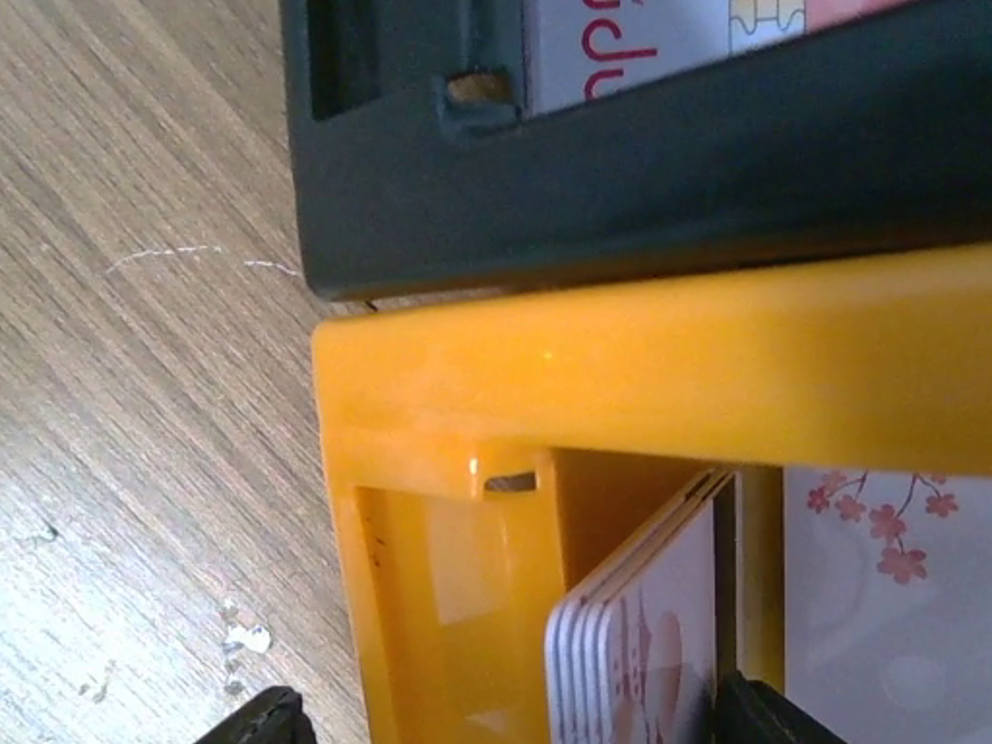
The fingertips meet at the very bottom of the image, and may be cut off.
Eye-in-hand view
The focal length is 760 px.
### Quick sanity check: is the pale pinkish-white credit card at (960, 605) closer than 33 millimetres to the end effector tips?
Nope

